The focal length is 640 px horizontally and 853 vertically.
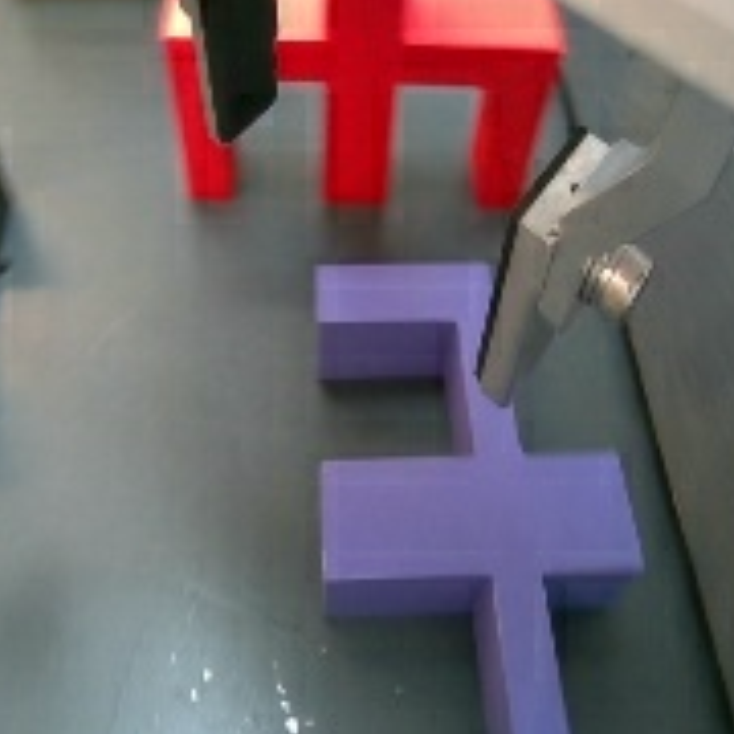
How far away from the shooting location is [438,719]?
209 mm

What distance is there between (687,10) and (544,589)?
158mm

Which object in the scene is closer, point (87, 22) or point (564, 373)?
point (564, 373)

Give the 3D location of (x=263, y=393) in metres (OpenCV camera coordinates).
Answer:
(-0.042, 0.008, 0.254)

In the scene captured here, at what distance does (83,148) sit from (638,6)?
0.970 feet

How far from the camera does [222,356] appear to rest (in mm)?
260

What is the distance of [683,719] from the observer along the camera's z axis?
21.5cm

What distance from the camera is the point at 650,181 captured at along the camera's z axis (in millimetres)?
95

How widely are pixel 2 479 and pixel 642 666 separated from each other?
234mm

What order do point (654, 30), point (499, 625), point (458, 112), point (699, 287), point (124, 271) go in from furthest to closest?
point (458, 112), point (124, 271), point (699, 287), point (499, 625), point (654, 30)

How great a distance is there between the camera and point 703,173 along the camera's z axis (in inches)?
3.56

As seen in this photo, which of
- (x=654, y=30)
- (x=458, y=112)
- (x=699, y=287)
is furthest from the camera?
(x=458, y=112)

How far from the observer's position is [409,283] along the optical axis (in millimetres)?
244

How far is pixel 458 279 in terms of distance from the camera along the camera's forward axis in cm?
24.7

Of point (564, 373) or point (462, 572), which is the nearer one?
point (462, 572)

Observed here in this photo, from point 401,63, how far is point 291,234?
0.076 meters

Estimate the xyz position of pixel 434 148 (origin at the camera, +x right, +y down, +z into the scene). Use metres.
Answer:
(0.033, -0.082, 0.319)

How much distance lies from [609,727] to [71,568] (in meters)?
0.187

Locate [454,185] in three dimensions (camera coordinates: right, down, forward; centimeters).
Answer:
(4.2, -6.6, 30.9)

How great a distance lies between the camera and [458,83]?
0.849 ft

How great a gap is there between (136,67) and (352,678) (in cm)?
26.0

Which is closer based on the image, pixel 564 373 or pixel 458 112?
pixel 564 373

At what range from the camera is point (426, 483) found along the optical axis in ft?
0.690
